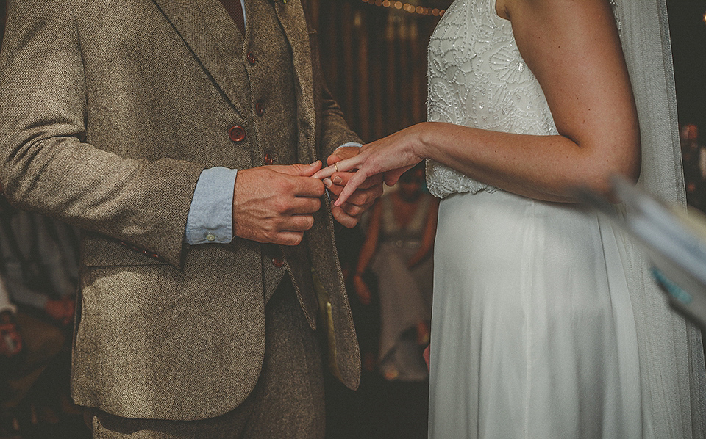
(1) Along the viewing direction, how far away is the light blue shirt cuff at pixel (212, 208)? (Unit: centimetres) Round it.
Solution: 85
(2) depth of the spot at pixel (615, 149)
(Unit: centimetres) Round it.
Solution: 75
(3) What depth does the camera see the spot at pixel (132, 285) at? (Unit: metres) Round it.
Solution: 0.88
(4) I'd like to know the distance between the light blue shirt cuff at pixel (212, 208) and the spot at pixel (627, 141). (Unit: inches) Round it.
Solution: 17
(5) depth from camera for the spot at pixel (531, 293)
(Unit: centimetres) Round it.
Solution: 85
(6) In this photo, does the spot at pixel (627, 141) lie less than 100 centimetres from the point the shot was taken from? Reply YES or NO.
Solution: YES
